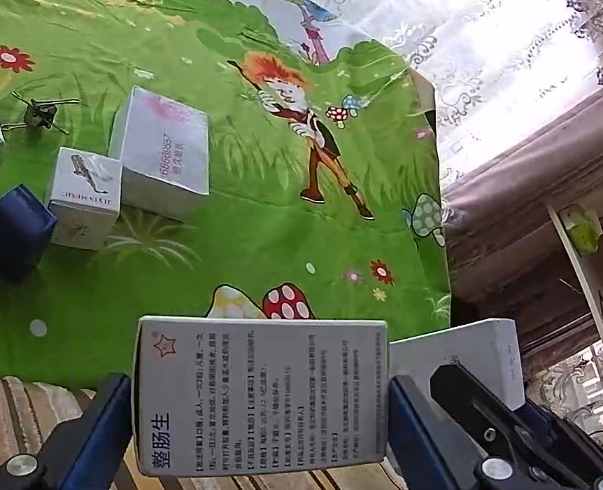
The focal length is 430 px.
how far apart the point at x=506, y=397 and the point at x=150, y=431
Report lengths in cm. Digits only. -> 14.4
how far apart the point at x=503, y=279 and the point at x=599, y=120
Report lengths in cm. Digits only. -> 97.1
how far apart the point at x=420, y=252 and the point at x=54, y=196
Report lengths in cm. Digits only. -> 41.6
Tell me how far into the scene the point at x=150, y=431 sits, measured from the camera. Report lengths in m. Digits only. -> 0.088
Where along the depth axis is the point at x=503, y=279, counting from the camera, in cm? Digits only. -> 173.8
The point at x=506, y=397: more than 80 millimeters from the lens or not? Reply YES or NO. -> YES
